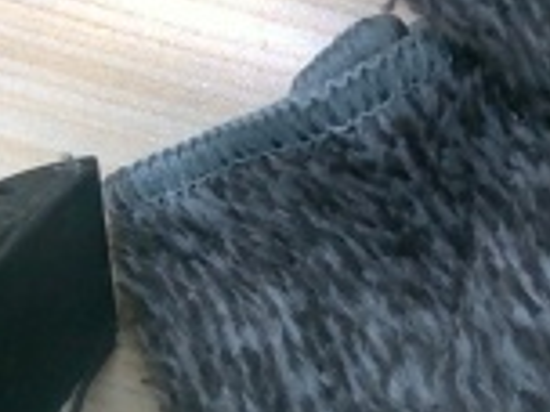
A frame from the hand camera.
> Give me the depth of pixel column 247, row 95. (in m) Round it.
0.11m
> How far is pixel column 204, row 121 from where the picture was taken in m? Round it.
0.11m
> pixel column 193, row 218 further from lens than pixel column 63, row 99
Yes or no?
No
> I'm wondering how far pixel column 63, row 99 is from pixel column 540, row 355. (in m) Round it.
0.07m
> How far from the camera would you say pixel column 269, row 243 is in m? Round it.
0.09m
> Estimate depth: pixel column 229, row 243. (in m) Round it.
0.09m
